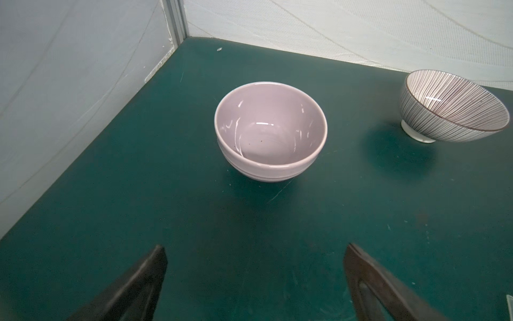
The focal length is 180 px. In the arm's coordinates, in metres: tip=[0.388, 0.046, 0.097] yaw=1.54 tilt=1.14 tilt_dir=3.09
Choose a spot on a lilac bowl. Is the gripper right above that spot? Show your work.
Lilac bowl: at (270, 130)
Spot straight below the gripper: (250, 276)
Gap right in the image ≈ 0.024 m
Gap up in the image ≈ 0.150 m
Image right, in the arm's axes = (cos(yaw), sin(yaw)) = (cos(1.54), sin(1.54)) = (0.031, 1.000)
Image up, in the arm's axes = (-sin(yaw), cos(yaw)) = (-1.000, 0.031)
Move = gap right × image right + gap up × image up = 0.024 × (0.031, 1.000) + 0.150 × (-1.000, 0.031) = (-0.149, 0.029) m
Goal = tip + move = (0.388, 0.046) + (-0.149, 0.029) = (0.239, 0.075) m
Length of the move = √((-0.149)² + 0.029²) = 0.152 m
Lined up (within 0.02 m)? 0.152 ≥ 0.02, so no
